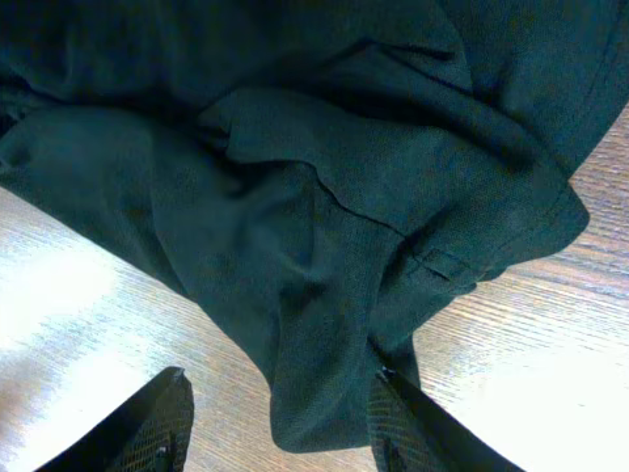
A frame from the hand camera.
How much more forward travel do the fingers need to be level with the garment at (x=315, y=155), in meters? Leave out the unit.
0.124
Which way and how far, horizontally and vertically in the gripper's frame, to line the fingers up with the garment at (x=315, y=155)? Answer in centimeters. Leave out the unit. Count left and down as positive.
-1.7, -2.2
